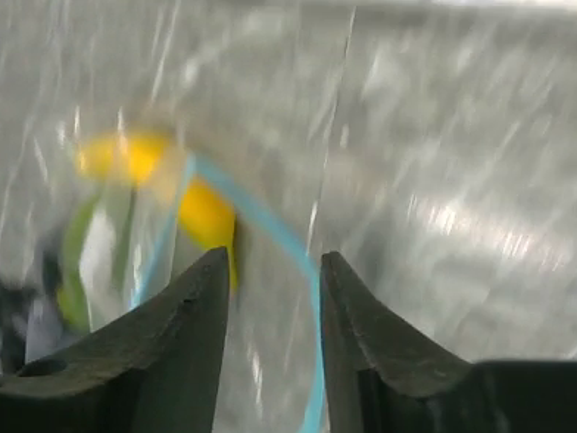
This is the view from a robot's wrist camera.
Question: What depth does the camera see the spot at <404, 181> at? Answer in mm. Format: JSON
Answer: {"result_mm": 270}

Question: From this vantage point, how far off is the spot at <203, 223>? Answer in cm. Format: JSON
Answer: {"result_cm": 33.4}

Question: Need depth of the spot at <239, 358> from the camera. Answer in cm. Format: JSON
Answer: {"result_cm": 36.9}

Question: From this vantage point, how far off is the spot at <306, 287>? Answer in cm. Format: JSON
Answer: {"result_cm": 32.1}

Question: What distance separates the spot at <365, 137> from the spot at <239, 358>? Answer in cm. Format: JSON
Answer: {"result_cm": 17.0}

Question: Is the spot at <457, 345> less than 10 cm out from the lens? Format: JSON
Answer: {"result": false}

